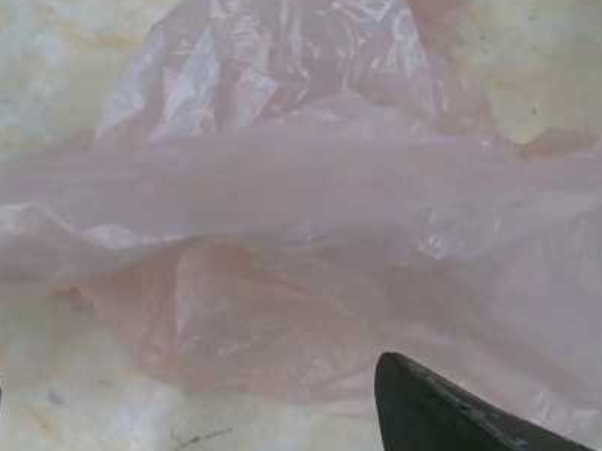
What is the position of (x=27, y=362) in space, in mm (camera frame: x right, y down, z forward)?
(-130, 65, 291)

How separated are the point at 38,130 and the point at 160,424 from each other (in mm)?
164

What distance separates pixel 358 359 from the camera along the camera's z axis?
0.287m

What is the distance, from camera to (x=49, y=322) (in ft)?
0.979

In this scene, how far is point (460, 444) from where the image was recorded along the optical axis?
0.104 metres

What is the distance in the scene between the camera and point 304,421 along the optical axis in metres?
0.296

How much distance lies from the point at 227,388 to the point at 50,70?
192 mm

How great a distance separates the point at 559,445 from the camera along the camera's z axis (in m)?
0.098

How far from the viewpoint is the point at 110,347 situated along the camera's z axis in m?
0.297

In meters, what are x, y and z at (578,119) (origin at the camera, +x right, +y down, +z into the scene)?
(0.137, -0.052, 0.356)

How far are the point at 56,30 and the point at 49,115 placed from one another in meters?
0.050

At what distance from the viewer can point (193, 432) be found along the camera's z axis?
0.950 ft

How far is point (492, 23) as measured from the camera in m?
0.370

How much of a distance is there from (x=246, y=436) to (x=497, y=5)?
260 mm

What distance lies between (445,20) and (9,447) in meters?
0.305

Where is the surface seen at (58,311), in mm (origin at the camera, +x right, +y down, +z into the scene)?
(-117, 41, 300)

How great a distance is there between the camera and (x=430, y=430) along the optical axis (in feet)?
0.384
